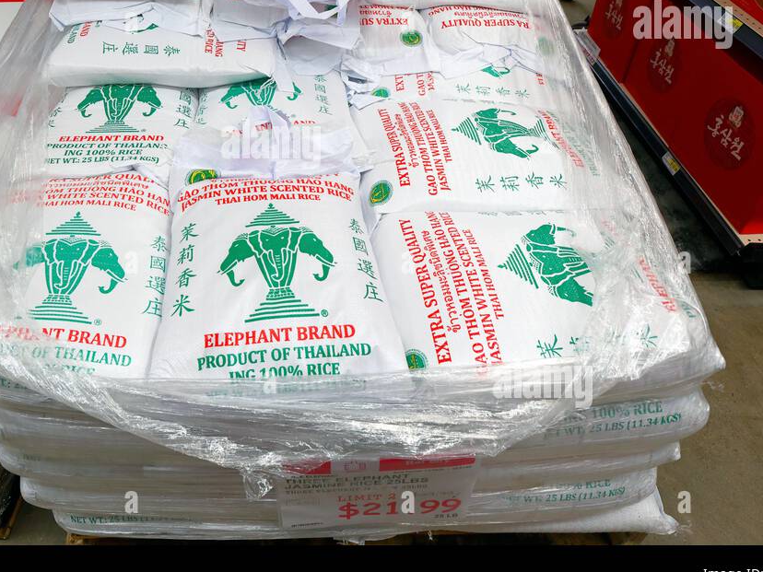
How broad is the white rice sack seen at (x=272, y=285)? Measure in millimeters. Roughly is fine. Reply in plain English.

About 298 mm across.

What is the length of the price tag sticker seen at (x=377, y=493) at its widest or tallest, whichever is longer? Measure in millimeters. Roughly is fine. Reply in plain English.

It comes to about 270 mm.

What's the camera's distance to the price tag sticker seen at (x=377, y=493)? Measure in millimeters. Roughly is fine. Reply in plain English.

That's 1059 mm.

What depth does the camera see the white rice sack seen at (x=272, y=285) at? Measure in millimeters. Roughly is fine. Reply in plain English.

Roughly 1018 mm.

